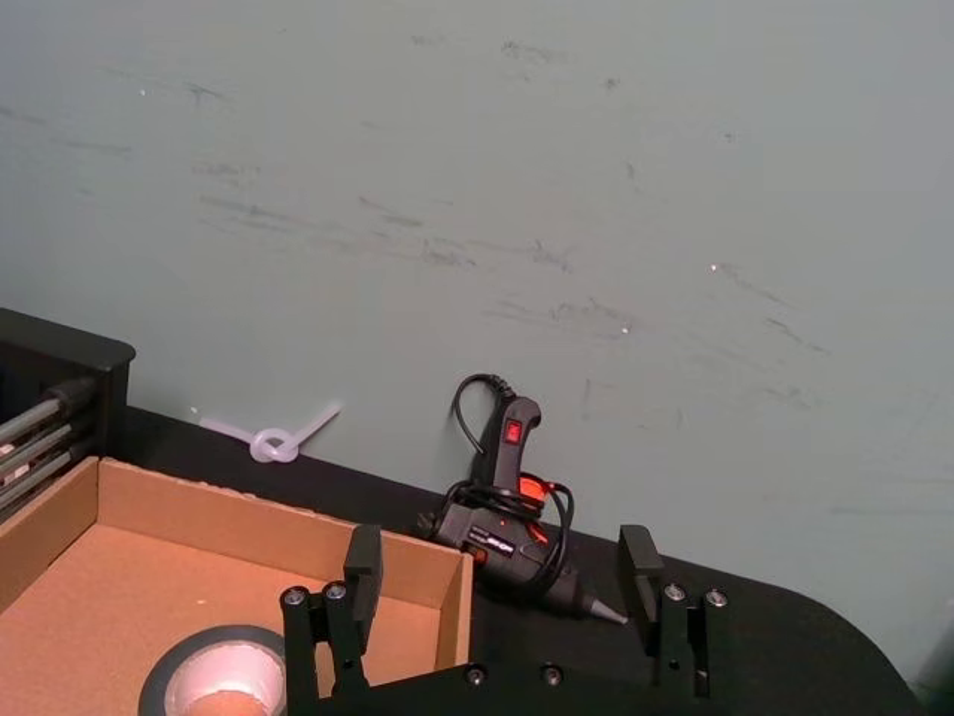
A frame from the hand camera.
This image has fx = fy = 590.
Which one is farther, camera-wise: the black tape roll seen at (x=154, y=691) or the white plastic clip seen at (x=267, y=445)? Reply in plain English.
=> Between the black tape roll seen at (x=154, y=691) and the white plastic clip seen at (x=267, y=445), the object deeper in the scene is the white plastic clip.
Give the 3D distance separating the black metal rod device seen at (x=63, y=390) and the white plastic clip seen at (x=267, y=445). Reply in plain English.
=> The distance separating the black metal rod device seen at (x=63, y=390) and the white plastic clip seen at (x=267, y=445) is roughly 0.139 meters.
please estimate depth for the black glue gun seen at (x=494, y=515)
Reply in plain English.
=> From the lens, the black glue gun seen at (x=494, y=515) is about 0.331 meters away.
